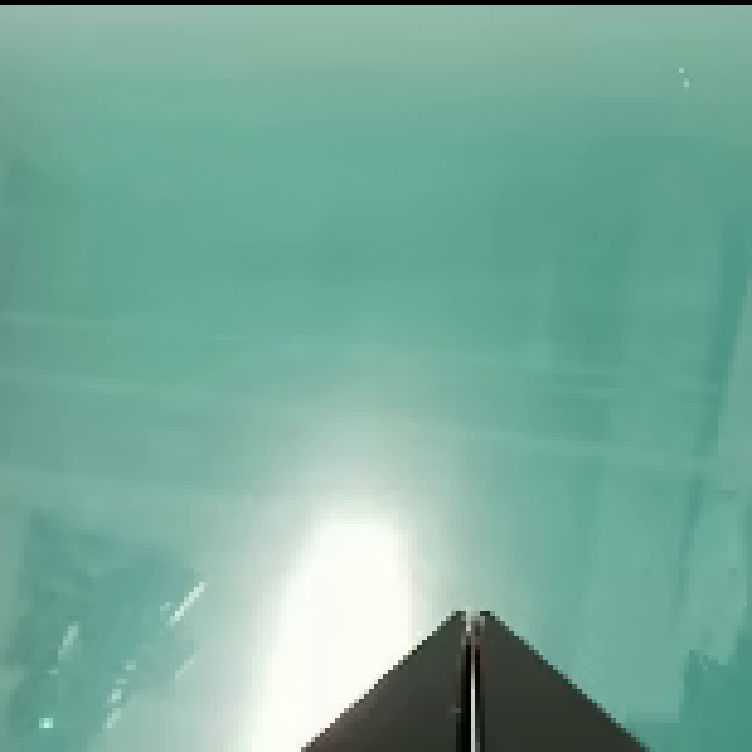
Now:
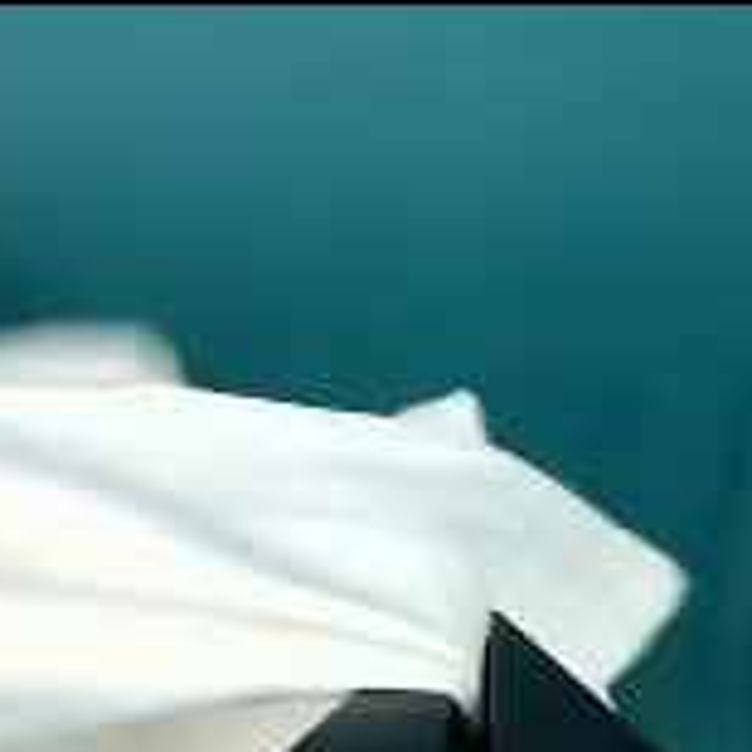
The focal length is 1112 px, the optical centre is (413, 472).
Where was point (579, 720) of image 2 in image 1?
on the gripper
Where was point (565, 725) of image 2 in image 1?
on the gripper
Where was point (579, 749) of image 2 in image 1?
on the gripper
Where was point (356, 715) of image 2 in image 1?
on the gripper
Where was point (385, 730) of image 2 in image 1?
on the gripper
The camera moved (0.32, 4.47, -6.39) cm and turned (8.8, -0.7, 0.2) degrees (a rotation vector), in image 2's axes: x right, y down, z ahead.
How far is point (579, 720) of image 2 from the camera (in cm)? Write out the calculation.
Match in image 1: it moves with the camera, so can't triangulate
Estimated depth ≈ 12.7 cm
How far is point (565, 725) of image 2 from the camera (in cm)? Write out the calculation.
Match in image 1: it moves with the camera, so can't triangulate
Estimated depth ≈ 12.6 cm
